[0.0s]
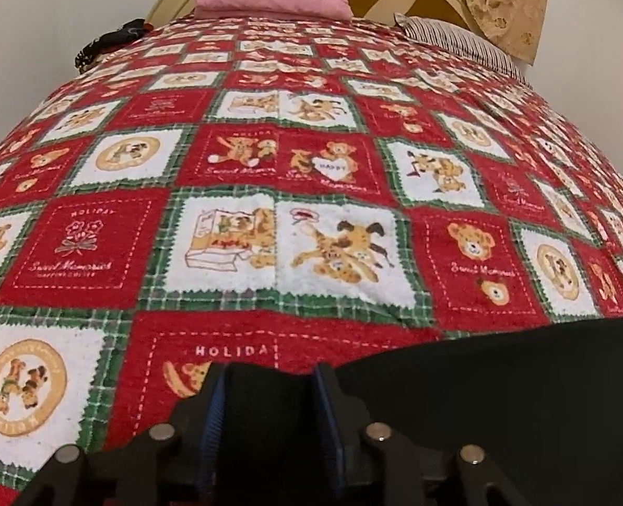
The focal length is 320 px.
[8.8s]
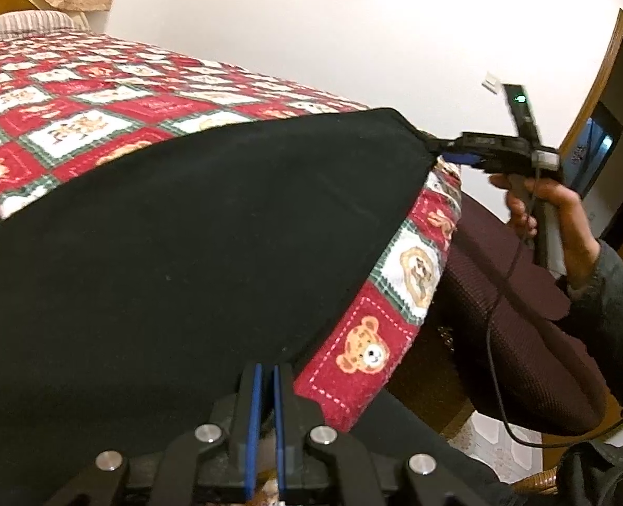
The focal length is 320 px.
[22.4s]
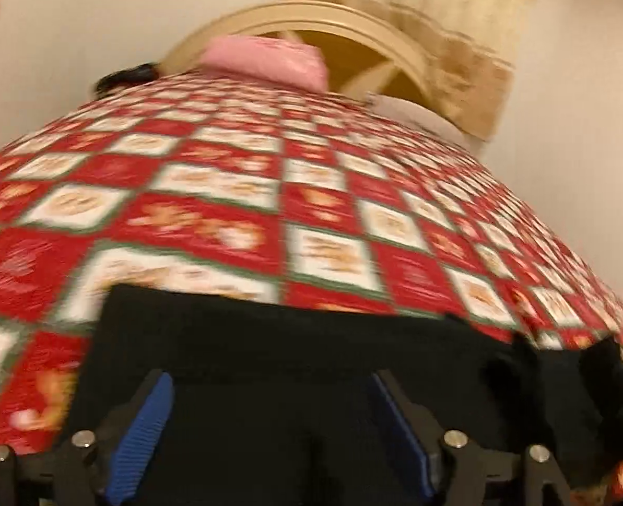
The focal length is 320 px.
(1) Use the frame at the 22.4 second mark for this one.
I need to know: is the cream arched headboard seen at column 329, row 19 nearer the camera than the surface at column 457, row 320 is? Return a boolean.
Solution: false
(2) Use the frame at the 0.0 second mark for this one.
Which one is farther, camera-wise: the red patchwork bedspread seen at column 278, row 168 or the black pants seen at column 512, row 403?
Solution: The farther one is the red patchwork bedspread.
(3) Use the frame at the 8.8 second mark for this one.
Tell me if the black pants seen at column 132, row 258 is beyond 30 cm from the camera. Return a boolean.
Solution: false
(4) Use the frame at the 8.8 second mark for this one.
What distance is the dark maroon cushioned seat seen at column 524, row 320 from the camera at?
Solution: Looks like 32.0 cm.
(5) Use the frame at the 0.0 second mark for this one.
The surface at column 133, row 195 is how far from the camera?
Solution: Looks like 18.4 cm.
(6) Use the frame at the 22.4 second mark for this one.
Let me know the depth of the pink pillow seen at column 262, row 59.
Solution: Estimated at 120.3 cm.
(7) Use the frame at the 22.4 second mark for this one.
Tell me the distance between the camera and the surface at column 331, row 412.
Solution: 14.9 cm.
